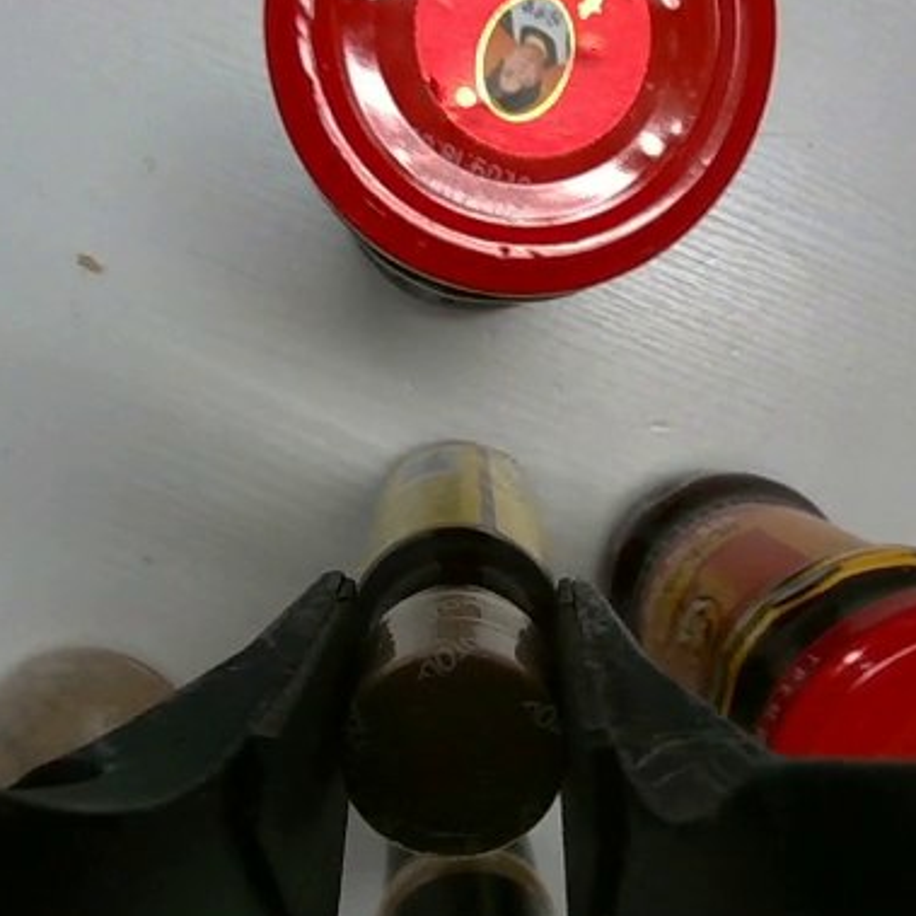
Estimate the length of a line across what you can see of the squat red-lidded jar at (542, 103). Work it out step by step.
Real span: about 6.3 cm
Edge pixels: (279, 103), (764, 103)
Apparent span = 764 - 279 = 485 px
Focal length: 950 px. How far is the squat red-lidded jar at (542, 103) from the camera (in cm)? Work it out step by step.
Depth = focal length * real span / apparent span = 950 * 6.3 / 485 = 12.3 cm
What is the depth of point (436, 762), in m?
0.120
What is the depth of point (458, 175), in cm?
12.0
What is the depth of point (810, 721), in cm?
13.8
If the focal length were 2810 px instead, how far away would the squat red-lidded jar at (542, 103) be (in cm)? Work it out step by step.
Depth = focal length * real span / apparent span = 2810 * 6.3 / 485 = 36.5 cm
